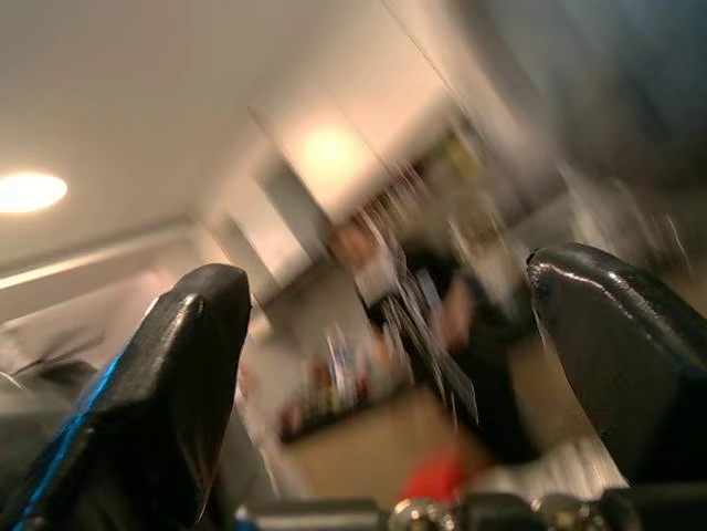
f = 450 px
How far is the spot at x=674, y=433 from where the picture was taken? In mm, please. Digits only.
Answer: 63
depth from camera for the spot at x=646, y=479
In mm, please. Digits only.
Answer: 70
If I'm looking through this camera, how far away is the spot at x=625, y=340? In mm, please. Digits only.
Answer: 72
